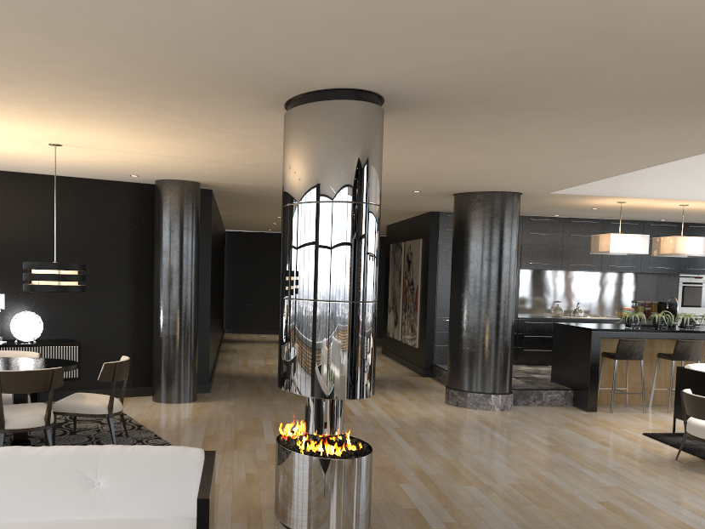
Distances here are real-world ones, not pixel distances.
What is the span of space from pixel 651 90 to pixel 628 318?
610 cm

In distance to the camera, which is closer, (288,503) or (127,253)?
(288,503)

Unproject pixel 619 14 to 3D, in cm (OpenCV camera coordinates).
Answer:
(109, -101, 317)

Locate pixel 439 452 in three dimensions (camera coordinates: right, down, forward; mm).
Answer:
(819, 1776, 6969)

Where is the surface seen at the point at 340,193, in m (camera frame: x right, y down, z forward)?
(-0.07, -0.42, 4.49)

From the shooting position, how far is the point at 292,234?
4.70m

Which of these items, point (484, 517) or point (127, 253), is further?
point (127, 253)

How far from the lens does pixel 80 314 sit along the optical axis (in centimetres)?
923

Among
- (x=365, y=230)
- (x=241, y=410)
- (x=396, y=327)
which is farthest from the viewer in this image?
(x=396, y=327)

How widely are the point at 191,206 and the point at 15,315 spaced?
2.39 meters

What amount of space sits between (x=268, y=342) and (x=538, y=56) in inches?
576

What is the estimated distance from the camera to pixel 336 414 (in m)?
4.79

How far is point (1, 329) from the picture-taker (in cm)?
877

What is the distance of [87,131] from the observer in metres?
6.15

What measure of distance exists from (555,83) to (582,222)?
895cm

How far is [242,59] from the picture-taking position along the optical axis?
13.0 feet

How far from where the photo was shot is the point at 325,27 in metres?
3.44

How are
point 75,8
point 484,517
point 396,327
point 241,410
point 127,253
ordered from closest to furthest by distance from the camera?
point 75,8
point 484,517
point 241,410
point 127,253
point 396,327

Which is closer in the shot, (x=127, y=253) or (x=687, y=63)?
(x=687, y=63)

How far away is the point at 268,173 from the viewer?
8406mm

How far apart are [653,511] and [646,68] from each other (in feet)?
10.5

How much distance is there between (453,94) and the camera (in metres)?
4.58

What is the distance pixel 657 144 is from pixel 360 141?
2752 mm
